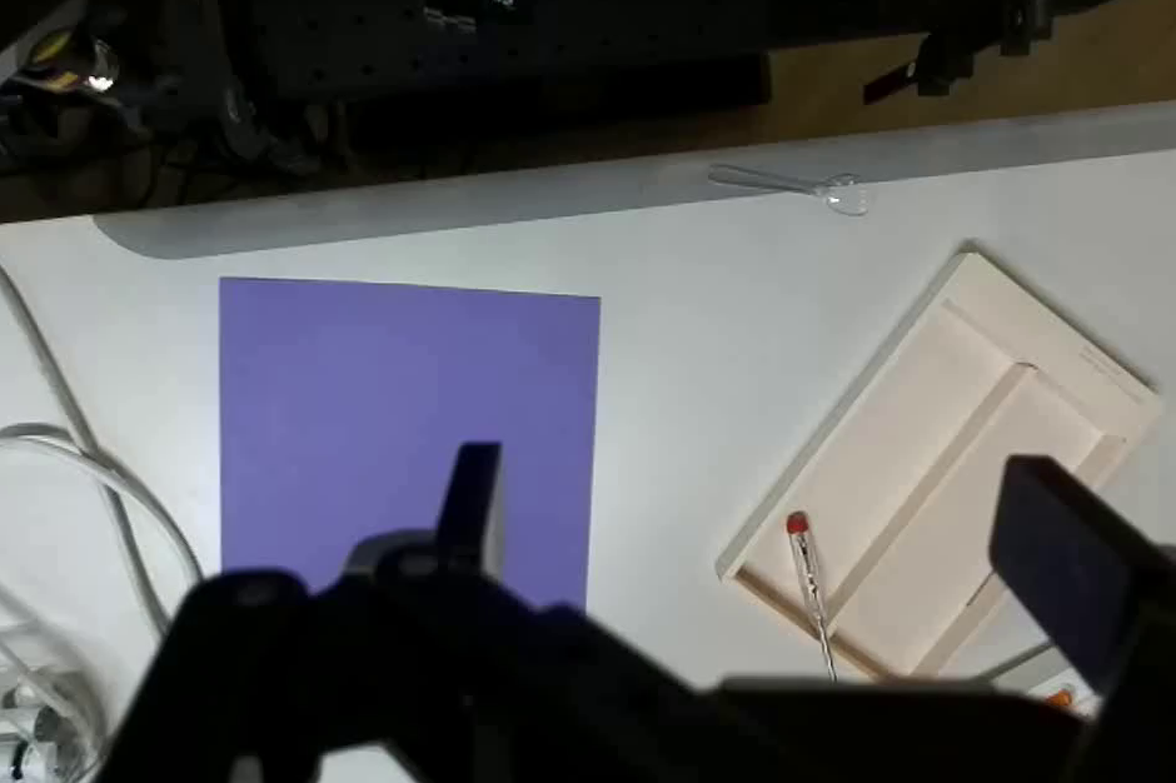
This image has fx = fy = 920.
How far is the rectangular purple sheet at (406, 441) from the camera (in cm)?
63.9
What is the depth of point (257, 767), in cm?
8.6
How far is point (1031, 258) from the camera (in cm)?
66.4
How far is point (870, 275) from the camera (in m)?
0.66
